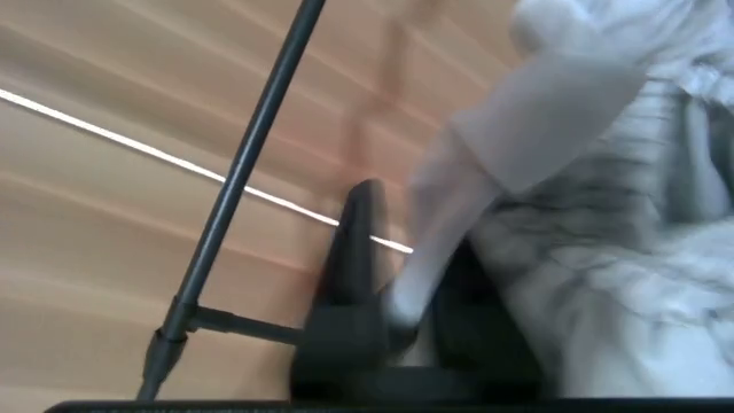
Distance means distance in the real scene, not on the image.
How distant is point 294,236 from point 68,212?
341mm

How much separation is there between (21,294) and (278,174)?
40.2 cm

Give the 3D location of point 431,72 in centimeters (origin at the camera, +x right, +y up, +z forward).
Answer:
(14.6, 26.9, 74.0)

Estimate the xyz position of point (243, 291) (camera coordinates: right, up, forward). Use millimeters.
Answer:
(-206, -151, 676)

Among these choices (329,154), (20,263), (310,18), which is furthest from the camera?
(329,154)

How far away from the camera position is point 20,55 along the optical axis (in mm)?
485

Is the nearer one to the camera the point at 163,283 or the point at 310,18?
the point at 310,18

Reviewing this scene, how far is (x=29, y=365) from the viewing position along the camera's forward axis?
55.8 cm

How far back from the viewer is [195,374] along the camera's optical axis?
0.681 metres

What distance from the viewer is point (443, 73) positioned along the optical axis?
2.464 feet

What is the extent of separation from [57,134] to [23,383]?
1.234 feet

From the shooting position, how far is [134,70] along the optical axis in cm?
54.1

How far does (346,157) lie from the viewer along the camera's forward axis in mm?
717

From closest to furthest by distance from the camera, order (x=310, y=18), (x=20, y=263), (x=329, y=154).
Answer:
(x=310, y=18) < (x=20, y=263) < (x=329, y=154)

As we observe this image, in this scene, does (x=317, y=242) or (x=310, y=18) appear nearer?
(x=310, y=18)

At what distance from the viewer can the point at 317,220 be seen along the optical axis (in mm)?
686

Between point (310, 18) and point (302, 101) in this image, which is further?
point (302, 101)

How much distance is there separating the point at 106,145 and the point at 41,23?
16.5cm

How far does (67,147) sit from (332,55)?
0.423m

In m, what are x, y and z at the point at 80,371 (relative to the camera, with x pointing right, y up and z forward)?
(-0.435, -0.257, 0.587)

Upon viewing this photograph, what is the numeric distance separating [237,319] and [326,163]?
36.2 centimetres

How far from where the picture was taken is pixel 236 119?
0.619 m

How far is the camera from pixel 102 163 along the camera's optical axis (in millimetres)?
543
